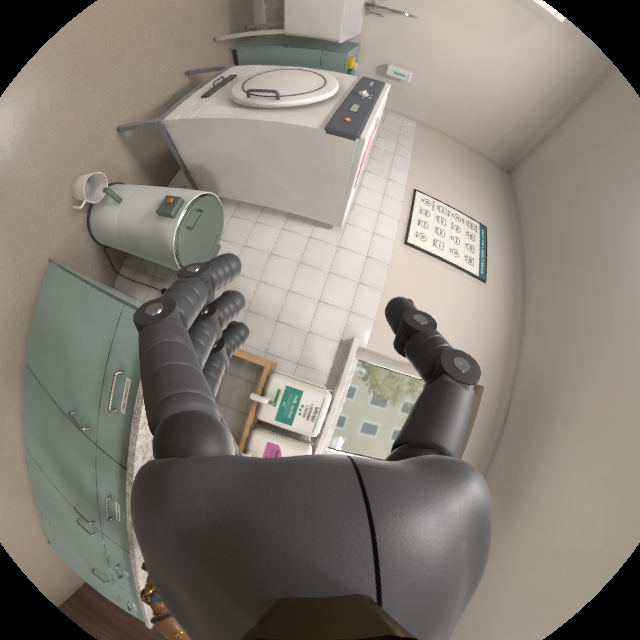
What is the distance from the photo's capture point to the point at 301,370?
3.400 feet

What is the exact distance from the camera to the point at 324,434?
937 mm

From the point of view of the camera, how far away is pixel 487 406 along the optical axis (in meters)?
1.06

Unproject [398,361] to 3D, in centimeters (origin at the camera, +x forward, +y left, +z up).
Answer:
(116.4, -40.8, -21.6)

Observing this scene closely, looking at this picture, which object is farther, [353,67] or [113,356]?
[353,67]

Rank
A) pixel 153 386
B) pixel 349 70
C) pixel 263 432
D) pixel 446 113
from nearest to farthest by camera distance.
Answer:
pixel 153 386 < pixel 263 432 < pixel 349 70 < pixel 446 113

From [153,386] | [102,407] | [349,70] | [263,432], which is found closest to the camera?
[153,386]

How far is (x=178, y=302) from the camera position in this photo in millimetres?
75

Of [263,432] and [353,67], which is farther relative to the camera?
[353,67]

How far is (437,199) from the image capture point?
124.8 cm

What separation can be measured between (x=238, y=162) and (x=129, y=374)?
90.7 centimetres

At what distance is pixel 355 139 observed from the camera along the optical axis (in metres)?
0.58

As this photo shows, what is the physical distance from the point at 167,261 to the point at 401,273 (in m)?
1.08

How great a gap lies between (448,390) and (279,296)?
41.26 inches

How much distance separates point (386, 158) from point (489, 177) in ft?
3.33

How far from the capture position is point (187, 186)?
1170mm

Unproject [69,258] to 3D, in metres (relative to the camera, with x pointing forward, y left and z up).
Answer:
(0.644, 1.221, 0.300)

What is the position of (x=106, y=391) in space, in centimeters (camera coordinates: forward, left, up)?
(45.7, 61.7, -20.6)

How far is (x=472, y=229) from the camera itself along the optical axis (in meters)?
1.23

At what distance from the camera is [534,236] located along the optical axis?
112.9 centimetres

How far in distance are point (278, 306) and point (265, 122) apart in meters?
0.78

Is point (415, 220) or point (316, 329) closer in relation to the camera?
point (316, 329)

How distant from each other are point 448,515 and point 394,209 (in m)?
1.43
